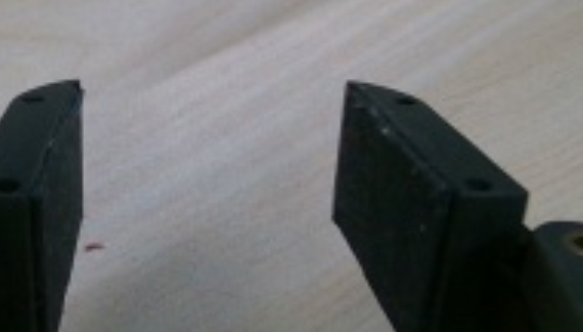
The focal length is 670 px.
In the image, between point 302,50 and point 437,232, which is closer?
point 437,232

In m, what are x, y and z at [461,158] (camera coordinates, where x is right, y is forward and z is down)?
(0.020, 0.085, -0.001)

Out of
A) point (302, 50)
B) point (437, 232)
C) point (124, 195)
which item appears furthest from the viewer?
point (302, 50)

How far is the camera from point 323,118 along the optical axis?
0.15 meters

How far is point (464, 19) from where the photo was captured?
0.18 meters

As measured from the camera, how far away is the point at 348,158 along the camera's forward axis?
0.11 m

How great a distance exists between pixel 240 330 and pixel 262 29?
73mm

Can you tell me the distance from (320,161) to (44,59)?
0.07 metres

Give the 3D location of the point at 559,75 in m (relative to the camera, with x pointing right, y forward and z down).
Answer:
(0.063, 0.173, -0.022)

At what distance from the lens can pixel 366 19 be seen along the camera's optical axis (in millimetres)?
170

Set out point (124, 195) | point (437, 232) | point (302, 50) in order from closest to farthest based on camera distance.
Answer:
point (437, 232)
point (124, 195)
point (302, 50)

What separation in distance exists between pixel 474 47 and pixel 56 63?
0.10 meters

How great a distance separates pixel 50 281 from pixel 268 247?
6.2 cm

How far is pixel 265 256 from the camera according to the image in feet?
0.44

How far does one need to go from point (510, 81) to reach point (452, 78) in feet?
0.05

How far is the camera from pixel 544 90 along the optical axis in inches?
6.69

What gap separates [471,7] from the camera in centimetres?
17.9

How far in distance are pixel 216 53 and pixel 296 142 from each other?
2.9 centimetres

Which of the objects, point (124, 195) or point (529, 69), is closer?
point (124, 195)

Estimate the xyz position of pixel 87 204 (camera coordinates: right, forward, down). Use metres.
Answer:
(-0.042, 0.131, 0.008)

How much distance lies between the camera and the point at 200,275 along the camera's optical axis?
130mm

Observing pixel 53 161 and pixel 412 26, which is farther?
pixel 412 26

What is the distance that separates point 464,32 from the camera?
6.86 inches
